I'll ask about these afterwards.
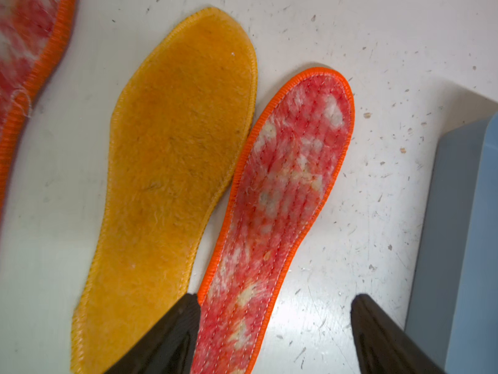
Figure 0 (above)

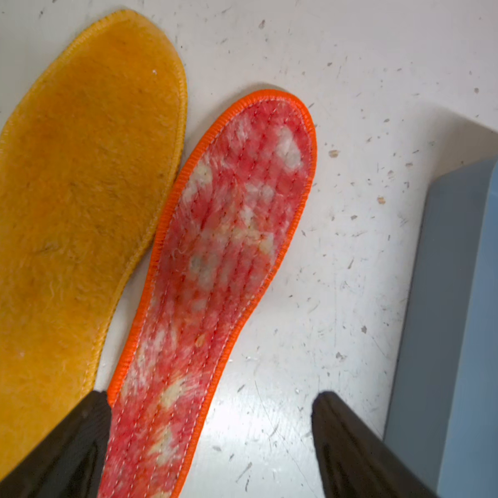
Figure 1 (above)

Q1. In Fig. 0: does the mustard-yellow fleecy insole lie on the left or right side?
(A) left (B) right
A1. A

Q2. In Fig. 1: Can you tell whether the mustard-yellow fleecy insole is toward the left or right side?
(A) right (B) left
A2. B

